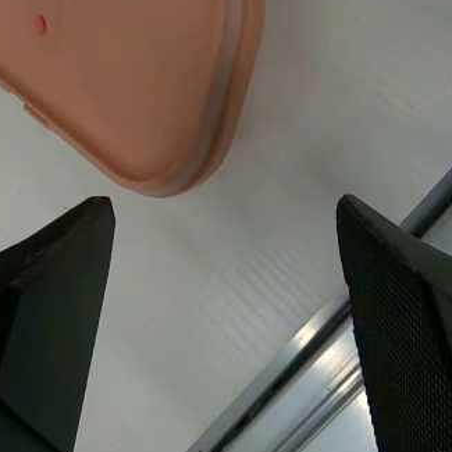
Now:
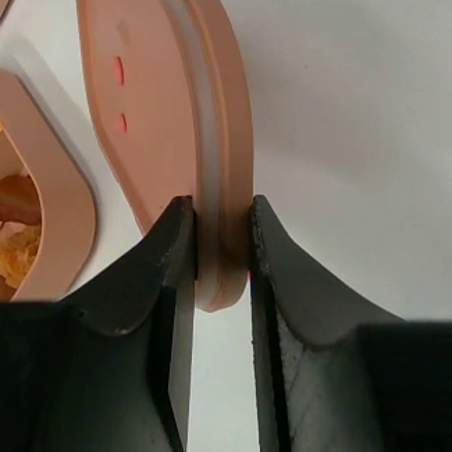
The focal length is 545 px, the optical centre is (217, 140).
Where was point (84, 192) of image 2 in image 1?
out of view
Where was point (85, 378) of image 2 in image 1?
on the gripper
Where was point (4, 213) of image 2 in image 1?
out of view
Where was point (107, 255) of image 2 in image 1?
out of view
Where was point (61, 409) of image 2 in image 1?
on the gripper
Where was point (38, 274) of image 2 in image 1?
out of view
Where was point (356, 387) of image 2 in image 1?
on the gripper
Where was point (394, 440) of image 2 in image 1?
on the gripper
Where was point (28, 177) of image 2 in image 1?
out of view
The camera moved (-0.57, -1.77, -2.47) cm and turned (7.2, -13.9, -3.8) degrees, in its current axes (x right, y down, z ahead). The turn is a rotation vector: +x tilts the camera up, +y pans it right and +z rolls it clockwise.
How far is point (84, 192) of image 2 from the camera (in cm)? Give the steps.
Same point in image 1: out of view, so can't triangulate
Depth: about 33.0 cm
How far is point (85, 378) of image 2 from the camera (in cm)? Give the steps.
Same point in image 1: it moves with the camera, so can't triangulate
Depth: about 4.5 cm
